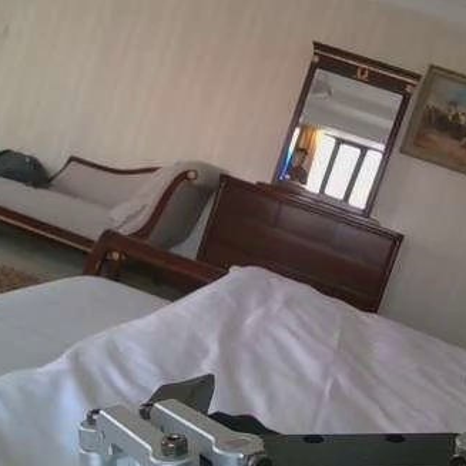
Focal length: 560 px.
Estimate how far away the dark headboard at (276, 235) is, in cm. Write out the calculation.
Physical size ≈ 111.8 cm
Edge pixels: (211, 216), (389, 270)
Size in the image = sqrt((389 - 211)^2 + (270 - 216)^2) = 186 px
Depth = focal length * physical size / size in the image = 560 * 111.8 / 186 = 336.6 cm
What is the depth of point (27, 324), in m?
1.26
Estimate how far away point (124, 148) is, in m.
3.87
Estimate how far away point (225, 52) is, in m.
3.77
